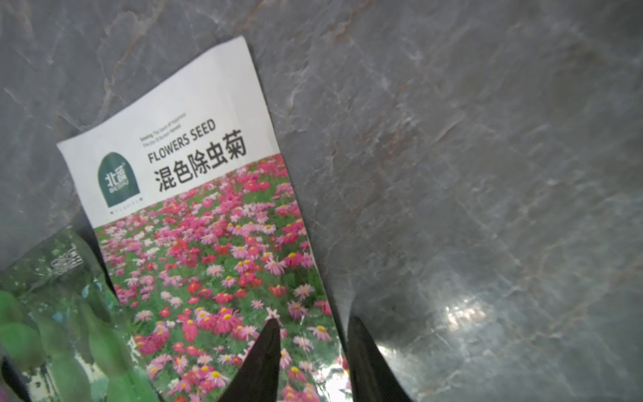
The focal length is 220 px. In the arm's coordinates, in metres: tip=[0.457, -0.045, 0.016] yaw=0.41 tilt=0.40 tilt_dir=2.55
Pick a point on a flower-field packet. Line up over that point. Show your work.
Flower-field packet: at (179, 173)
Spot straight below the gripper: (318, 322)
Gap right in the picture ≈ -0.067 m
Gap up in the picture ≈ 0.060 m
Picture right, in the arm's axes = (cos(yaw), sin(yaw)) = (cos(0.41), sin(0.41)) = (0.917, 0.399)
Picture up, in the arm's axes = (-sin(yaw), cos(yaw)) = (-0.399, 0.917)
Move = gap right × picture right + gap up × picture up = -0.067 × (0.917, 0.399) + 0.060 × (-0.399, 0.917) = (-0.085, 0.028) m
New position = tip + move = (0.457, -0.045) + (-0.085, 0.028) = (0.372, -0.017) m
Distance to move = √((-0.085)² + 0.028²) = 0.089 m
Lined up already (within 0.02 m)? 0.089 ≥ 0.02, so no
